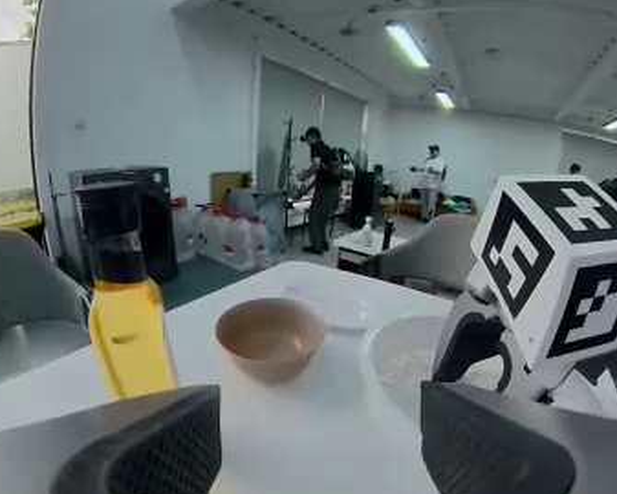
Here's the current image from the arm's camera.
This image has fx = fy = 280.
Guess how far point (149, 77) is from the lens. 2.86 m
Is point (257, 231) in excess of 1.8 m from the lens? Return a boolean. True
How much larger is the depth of point (389, 41) than that of point (209, 249)? 0.81 m
Is point (467, 194) further back in the scene than point (350, 66)? Return a boolean. True
What's the distance from my viewpoint to point (407, 130)? 7.46 m
